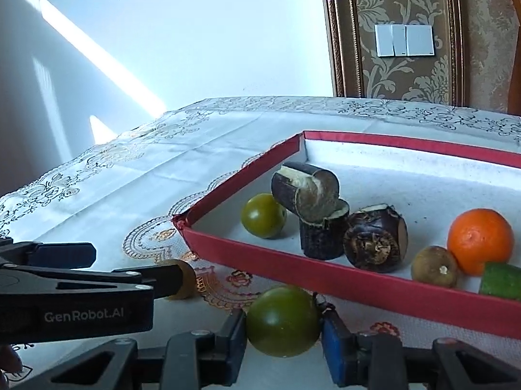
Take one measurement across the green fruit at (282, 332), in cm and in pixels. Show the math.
Real span ≈ 2.8 cm
Edges: (281, 286), (283, 357)
Span in pixels = √((283 - 281)² + (357 - 286)²) = 71 px
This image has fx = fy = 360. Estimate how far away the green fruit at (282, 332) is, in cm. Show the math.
Depth = focal length × real span / span in pixels = 360 × 2.8 / 71 = 14.2 cm
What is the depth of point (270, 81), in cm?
91.4
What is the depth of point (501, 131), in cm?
42.6
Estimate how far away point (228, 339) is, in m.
0.10
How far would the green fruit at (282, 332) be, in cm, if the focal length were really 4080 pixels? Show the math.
Depth = focal length × real span / span in pixels = 4080 × 2.8 / 71 = 160.9 cm
